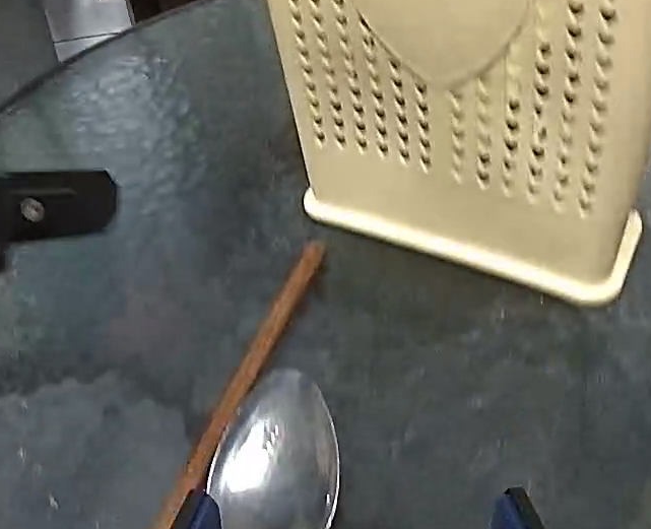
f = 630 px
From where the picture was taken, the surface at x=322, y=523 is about 0.154 metres away.
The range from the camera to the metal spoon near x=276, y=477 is 0.151 metres.
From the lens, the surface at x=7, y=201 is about 0.128 metres away.
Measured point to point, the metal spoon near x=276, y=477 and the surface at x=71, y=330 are 0.125 metres apart.
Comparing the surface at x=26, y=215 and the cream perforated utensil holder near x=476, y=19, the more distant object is the cream perforated utensil holder near x=476, y=19.
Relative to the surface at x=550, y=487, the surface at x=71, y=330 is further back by 0.075 metres.
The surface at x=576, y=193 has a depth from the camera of 0.185 metres.
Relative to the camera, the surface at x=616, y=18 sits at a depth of 0.143 metres.
